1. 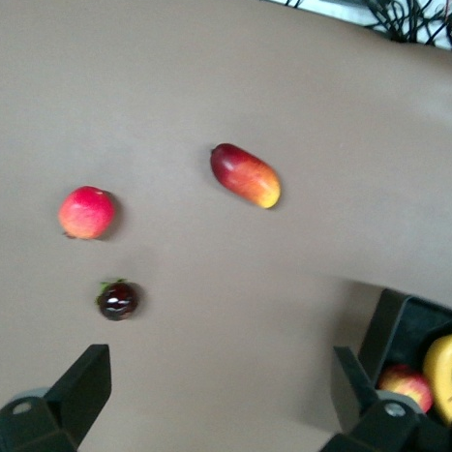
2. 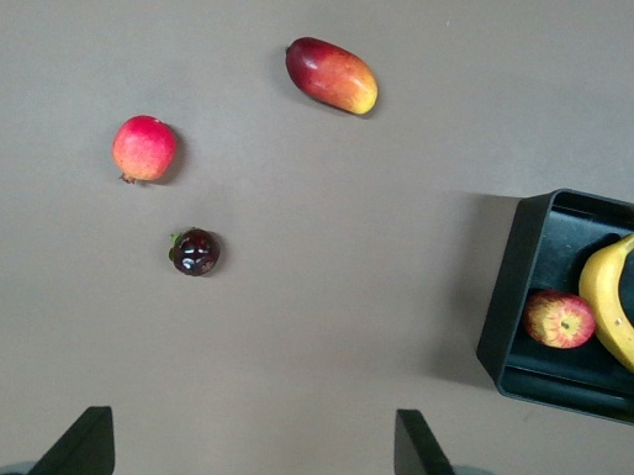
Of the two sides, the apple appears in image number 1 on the left.
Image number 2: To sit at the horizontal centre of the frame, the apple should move left.
